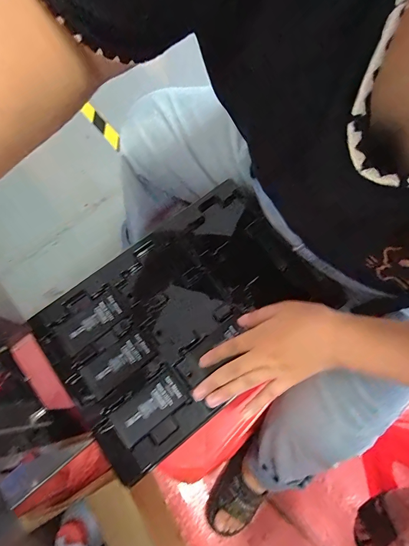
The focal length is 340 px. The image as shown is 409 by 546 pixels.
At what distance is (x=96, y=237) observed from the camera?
1148mm

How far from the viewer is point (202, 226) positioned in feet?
1.508

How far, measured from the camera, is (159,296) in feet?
1.396

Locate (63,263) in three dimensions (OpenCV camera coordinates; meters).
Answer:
(-0.456, -0.030, 1.089)

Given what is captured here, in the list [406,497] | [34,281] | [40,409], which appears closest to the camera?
[40,409]

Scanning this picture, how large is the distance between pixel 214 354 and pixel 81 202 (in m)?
0.894

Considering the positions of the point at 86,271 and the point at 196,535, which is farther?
the point at 86,271

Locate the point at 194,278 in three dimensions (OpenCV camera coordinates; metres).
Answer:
(-0.013, 0.007, 0.432)

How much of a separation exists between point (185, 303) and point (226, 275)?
2.51 inches

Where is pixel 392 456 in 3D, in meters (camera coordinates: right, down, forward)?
(0.398, 0.387, 0.712)

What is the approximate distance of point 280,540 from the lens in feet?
2.562

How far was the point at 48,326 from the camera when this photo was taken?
414 mm

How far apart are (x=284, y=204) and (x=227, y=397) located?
0.228 m

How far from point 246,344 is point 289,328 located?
0.051 m

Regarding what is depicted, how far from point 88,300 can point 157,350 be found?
11.0 cm

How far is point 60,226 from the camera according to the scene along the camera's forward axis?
1.082 metres

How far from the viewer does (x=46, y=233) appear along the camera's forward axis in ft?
3.479

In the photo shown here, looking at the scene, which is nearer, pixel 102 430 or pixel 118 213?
pixel 102 430

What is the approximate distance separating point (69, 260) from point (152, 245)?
0.747 meters

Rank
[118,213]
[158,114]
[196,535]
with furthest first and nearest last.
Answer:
[118,213], [196,535], [158,114]

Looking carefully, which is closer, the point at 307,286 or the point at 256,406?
the point at 256,406

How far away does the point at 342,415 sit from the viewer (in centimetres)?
47.0

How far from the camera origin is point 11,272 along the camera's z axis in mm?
1004
